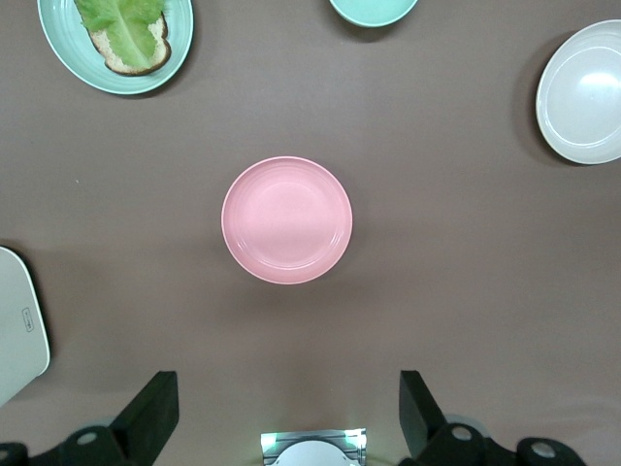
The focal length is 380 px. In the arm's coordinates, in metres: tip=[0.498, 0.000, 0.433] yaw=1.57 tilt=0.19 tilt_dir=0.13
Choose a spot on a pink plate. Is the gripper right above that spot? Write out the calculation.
Pink plate: at (285, 209)
Spot straight below the gripper: (299, 202)
Gap right in the image ≈ -0.021 m
Gap up in the image ≈ -0.011 m
Image right, in the arm's axes = (cos(yaw), sin(yaw)) = (cos(1.57), sin(1.57)) = (0.001, 1.000)
Image up, in the arm's axes = (-sin(yaw), cos(yaw)) = (-1.000, 0.001)
Move = gap right × image right + gap up × image up = -0.021 × (0.001, 1.000) + (-0.011) × (-1.000, 0.001) = (0.011, -0.021) m
Goal = tip + move = (0.498, 0.000) + (0.011, -0.021) = (0.509, -0.021) m
Distance to move = √(0.011² + (-0.021)²) = 0.024 m
Lined up (within 0.02 m)? 0.024 ≥ 0.02, so no
